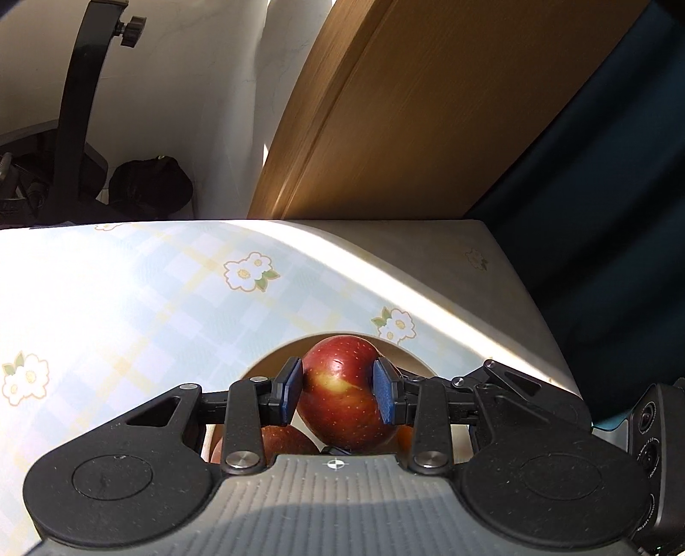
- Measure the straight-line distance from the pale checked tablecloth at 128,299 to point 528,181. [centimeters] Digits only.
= 54.5
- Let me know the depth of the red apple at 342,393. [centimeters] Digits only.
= 12.7
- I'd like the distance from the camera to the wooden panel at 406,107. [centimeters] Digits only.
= 27.8
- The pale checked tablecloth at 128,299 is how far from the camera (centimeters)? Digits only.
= 18.8
